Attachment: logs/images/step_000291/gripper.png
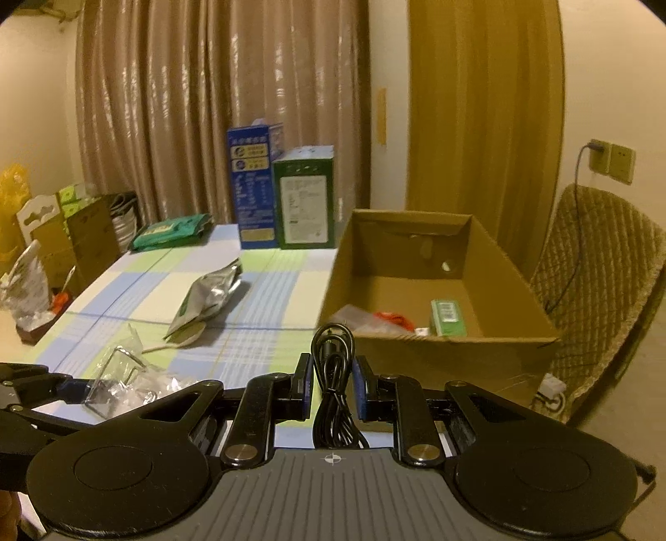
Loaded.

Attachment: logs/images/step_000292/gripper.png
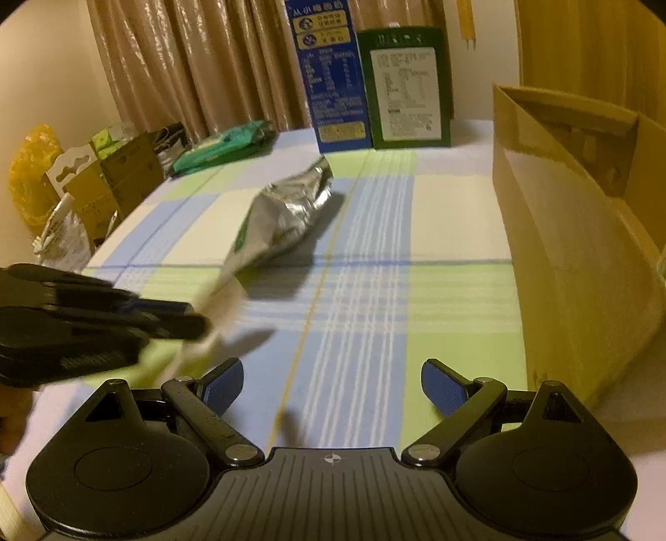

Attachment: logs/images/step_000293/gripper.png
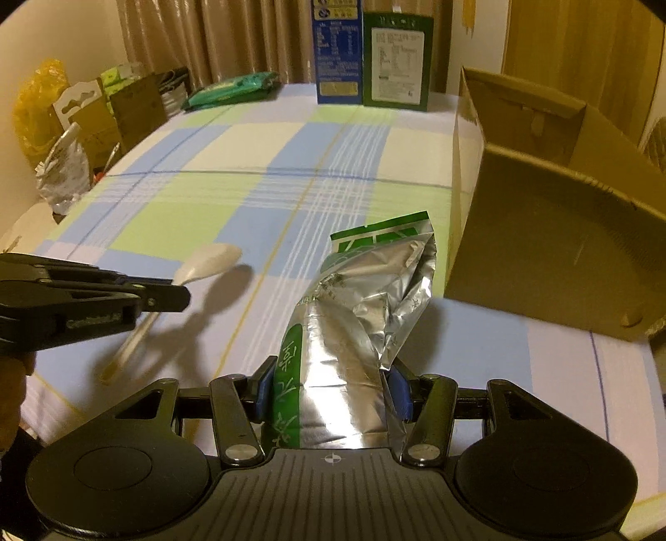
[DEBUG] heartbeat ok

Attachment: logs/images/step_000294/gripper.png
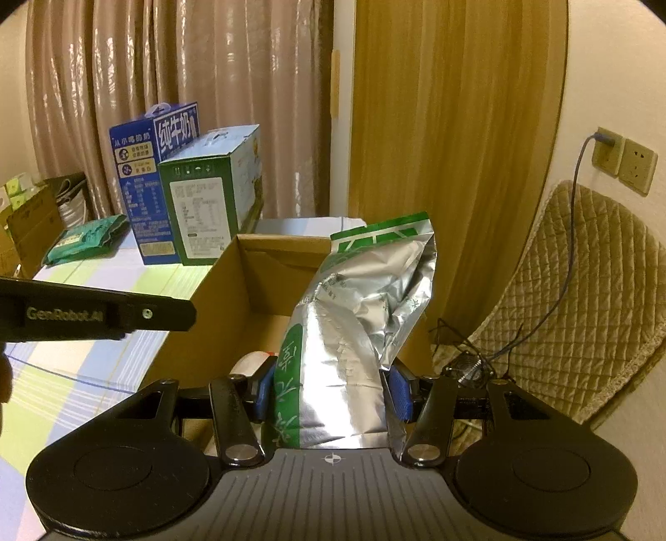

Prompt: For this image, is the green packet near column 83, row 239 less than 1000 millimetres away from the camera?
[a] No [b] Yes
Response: b

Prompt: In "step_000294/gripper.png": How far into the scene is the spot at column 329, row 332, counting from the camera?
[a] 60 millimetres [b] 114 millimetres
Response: b

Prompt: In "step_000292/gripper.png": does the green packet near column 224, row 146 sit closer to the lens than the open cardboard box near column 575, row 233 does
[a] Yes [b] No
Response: b

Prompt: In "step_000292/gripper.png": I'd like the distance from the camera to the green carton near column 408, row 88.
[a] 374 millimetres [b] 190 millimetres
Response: a

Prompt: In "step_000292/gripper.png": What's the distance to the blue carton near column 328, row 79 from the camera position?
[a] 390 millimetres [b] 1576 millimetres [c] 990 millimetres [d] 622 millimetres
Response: a

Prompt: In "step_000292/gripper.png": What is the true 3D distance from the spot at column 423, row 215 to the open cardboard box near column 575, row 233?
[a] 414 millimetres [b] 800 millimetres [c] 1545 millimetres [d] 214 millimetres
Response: d

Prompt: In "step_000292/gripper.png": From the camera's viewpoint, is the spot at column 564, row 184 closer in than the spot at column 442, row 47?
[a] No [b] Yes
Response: b

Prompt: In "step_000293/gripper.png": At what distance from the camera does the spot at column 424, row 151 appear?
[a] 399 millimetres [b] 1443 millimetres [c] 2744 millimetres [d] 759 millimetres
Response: a

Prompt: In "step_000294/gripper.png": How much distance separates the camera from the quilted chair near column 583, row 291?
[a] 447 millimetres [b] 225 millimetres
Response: a

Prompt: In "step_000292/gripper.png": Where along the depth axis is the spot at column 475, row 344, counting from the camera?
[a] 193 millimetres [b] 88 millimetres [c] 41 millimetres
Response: a

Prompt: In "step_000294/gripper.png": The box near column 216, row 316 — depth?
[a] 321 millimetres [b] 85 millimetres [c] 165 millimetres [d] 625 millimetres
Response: a

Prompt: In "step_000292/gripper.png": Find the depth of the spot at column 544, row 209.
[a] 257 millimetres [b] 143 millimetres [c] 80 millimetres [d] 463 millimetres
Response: b

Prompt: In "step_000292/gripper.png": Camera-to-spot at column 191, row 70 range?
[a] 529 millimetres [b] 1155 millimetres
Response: b

